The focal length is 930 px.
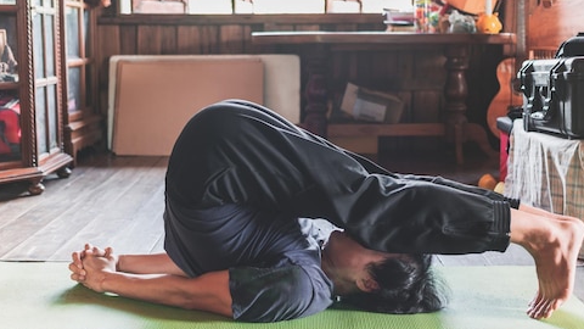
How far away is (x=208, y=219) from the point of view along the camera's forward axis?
214 centimetres

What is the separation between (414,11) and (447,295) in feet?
9.92

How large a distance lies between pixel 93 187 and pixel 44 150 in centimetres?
31

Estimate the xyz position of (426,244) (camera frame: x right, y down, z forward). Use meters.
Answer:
(0.29, 0.17, 2.04)

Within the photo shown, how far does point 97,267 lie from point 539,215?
3.68 ft

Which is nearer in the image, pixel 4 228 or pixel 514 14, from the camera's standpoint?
pixel 4 228

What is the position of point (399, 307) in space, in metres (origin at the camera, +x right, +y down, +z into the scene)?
(0.26, 0.34, 2.24)

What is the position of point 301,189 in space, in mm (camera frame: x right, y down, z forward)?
(20, 56, 2090)

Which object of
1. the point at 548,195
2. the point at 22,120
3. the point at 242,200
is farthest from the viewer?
the point at 22,120

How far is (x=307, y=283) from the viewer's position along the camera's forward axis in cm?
215

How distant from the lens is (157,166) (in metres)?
4.98

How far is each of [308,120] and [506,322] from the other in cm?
298

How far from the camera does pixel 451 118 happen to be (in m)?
5.19

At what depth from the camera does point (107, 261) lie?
2.47m

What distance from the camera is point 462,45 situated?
4987 mm

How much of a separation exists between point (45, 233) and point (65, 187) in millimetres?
1071

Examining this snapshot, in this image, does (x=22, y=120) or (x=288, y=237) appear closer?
(x=288, y=237)

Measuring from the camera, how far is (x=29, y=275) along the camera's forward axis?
103 inches

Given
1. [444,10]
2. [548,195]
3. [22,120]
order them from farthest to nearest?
1. [444,10]
2. [22,120]
3. [548,195]

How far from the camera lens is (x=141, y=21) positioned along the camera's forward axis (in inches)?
219

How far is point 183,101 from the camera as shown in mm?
5408

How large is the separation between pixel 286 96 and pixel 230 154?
11.3 ft
